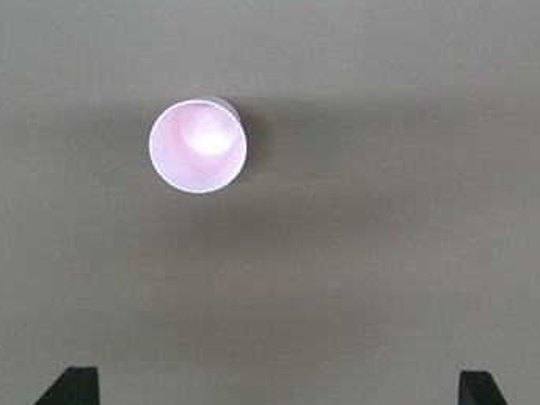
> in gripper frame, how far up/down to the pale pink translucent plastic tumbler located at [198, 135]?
It's 4.5 cm up.
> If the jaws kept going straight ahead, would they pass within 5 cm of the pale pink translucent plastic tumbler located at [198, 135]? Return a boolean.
false
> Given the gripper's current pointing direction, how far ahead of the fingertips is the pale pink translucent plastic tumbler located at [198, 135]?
Around 39.8 cm to go.
